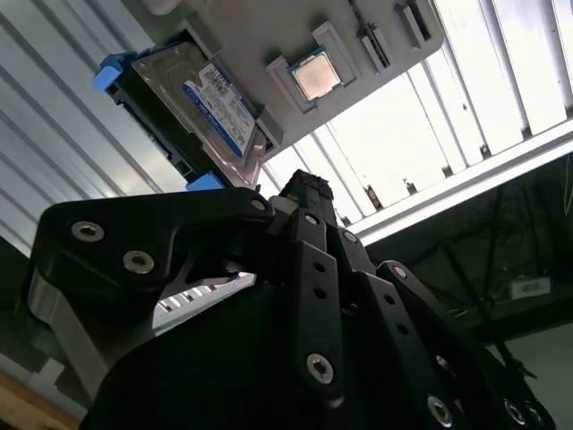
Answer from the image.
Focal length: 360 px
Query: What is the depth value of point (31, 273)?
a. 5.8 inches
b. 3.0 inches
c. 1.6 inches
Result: b.
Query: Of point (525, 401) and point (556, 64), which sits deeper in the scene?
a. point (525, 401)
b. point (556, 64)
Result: b.
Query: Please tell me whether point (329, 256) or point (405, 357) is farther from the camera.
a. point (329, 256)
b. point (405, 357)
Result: a.
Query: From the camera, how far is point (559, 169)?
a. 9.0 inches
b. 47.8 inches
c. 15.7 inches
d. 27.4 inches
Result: b.
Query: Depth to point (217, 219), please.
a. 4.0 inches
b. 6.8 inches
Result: a.
